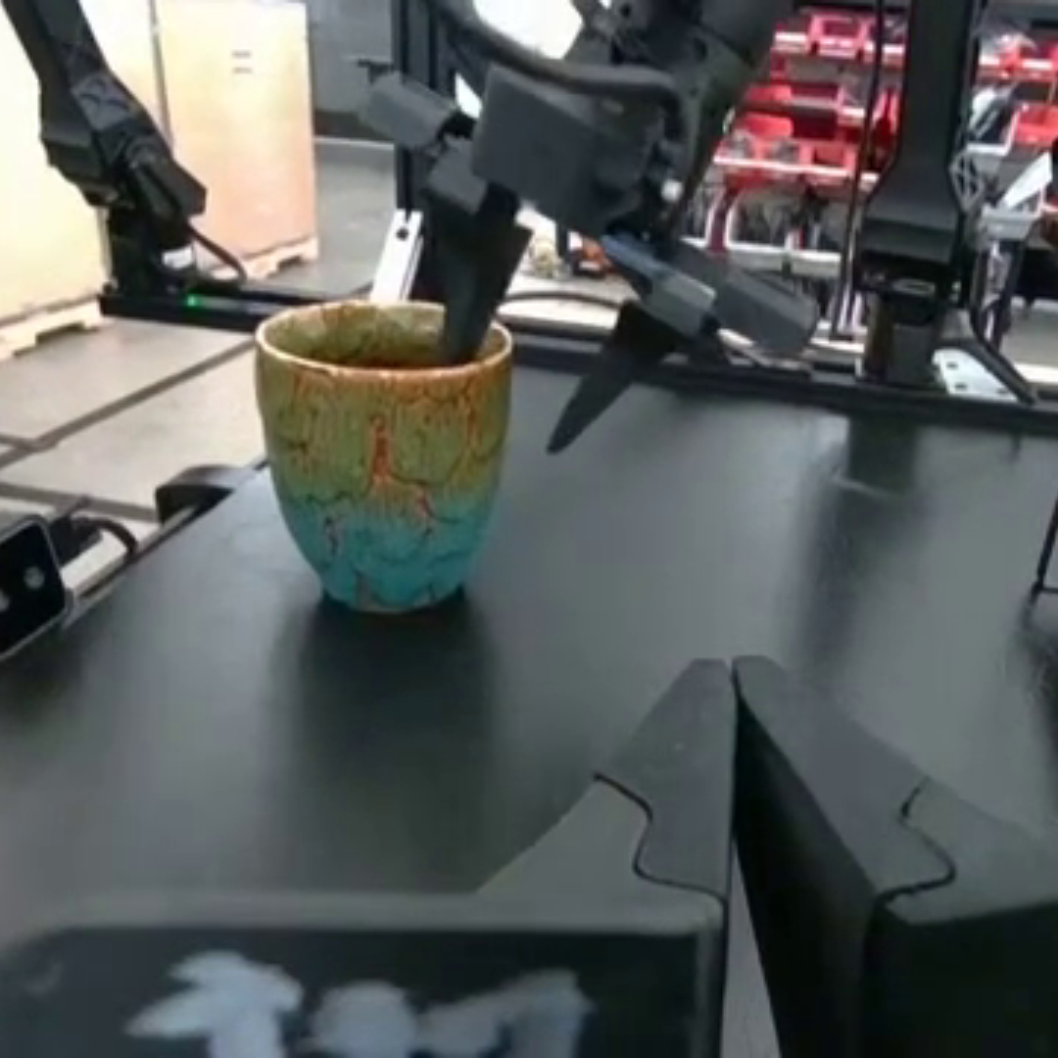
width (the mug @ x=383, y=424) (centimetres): 9.3
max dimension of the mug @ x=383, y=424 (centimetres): 13.3
